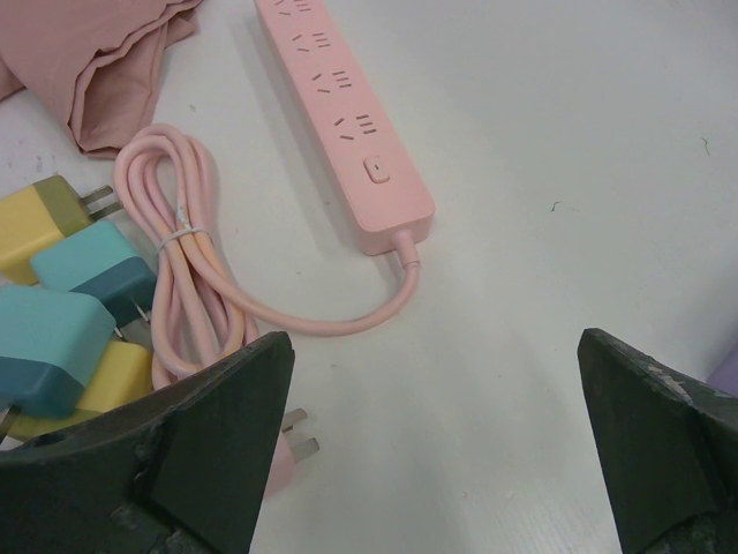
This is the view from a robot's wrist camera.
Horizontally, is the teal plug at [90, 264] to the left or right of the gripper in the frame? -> left
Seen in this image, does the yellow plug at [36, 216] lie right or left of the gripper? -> left
